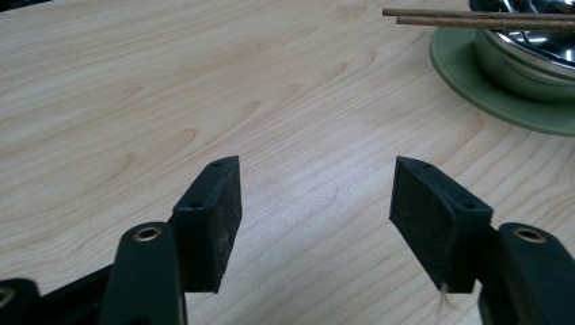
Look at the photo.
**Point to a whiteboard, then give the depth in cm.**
I don't see the whiteboard anywhere in the frame.

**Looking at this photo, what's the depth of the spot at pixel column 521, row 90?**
20.9 centimeters

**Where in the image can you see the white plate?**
I don't see any white plate in this image.

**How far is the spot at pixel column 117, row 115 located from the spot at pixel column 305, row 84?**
14.0 centimeters

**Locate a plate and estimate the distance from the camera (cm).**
column 501, row 102, 21.8 centimeters

